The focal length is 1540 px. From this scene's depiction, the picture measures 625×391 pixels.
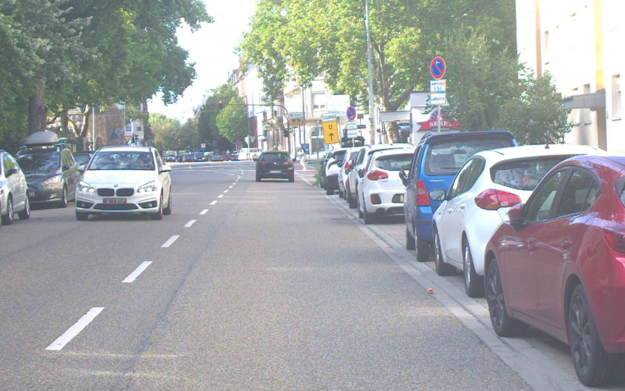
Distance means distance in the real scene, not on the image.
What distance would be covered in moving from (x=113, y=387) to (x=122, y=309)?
15.6ft

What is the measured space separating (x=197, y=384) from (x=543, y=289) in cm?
264

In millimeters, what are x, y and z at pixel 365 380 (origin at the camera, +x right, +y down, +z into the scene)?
(351, 1222, 10250)

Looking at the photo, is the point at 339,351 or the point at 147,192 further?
the point at 147,192

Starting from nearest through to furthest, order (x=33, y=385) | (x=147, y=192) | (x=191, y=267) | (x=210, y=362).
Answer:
1. (x=33, y=385)
2. (x=210, y=362)
3. (x=191, y=267)
4. (x=147, y=192)

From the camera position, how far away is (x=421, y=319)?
1368 centimetres

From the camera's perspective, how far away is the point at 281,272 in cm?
1892

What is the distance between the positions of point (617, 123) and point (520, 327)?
132ft

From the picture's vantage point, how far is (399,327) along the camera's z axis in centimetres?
1321

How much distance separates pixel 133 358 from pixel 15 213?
1922cm

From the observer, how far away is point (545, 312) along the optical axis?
434 inches

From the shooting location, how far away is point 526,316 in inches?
474

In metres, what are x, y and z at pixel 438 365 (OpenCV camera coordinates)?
(0.89, 1.19, 10.91)

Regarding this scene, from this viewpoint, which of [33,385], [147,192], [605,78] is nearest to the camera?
[33,385]

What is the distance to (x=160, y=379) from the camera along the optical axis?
1049cm

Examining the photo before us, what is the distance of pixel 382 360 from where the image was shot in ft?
36.9

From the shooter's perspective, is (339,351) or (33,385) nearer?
(33,385)

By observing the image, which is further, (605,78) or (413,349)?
(605,78)

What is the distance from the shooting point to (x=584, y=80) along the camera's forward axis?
58287 mm

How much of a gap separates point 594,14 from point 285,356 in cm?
4480

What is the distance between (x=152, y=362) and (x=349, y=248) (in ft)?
39.9

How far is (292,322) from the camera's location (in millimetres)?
13613

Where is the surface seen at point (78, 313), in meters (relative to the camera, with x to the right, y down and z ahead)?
(-2.16, 1.08, 14.15)
